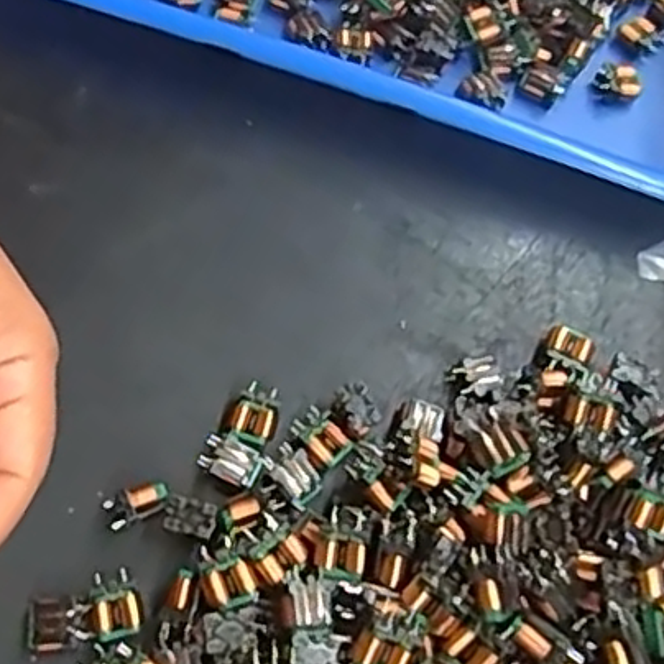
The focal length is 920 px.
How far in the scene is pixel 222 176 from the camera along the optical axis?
0.353 m

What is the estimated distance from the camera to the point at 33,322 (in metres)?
0.260

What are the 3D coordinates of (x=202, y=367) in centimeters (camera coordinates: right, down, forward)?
(-4.6, 1.2, 32.2)

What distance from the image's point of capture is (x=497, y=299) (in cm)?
35.3

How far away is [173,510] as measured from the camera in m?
0.292

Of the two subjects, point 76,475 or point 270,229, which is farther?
point 270,229

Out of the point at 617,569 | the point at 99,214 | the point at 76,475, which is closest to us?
the point at 617,569

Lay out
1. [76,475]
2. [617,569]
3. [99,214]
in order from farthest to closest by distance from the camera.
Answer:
[99,214] → [76,475] → [617,569]

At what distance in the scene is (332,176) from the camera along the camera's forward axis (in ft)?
1.190

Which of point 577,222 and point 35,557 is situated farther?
point 577,222

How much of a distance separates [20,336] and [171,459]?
78 mm

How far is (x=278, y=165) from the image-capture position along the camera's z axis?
36.1 cm

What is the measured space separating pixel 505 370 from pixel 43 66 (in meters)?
0.221

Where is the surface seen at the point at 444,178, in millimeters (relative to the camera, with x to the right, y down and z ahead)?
(44, -62, 372)

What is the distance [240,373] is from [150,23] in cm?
15.5

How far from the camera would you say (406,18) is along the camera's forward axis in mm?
377

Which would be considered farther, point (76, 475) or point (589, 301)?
point (589, 301)

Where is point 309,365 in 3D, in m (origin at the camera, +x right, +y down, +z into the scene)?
(-0.008, 0.011, 0.329)

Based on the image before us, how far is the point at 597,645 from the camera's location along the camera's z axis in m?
0.275

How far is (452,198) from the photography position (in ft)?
1.213

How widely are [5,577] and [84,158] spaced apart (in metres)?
0.158

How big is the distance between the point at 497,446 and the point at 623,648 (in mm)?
65

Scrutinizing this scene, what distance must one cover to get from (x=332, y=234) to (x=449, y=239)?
0.045 metres
